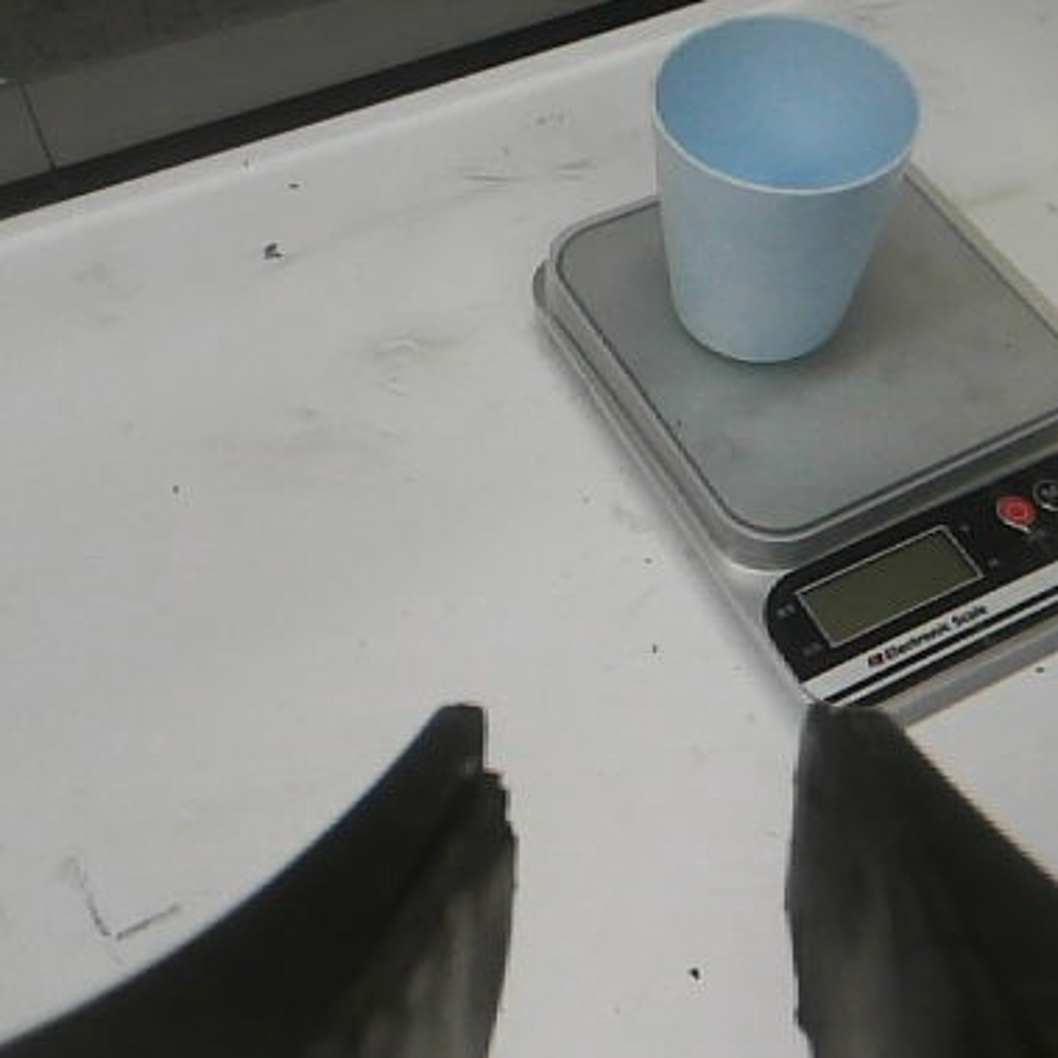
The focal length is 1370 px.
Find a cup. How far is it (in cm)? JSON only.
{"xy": [785, 118], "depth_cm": 42.2}
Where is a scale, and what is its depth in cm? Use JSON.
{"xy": [917, 503], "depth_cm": 42.2}
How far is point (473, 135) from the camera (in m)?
0.550
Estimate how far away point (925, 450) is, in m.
0.421
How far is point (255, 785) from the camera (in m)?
0.385
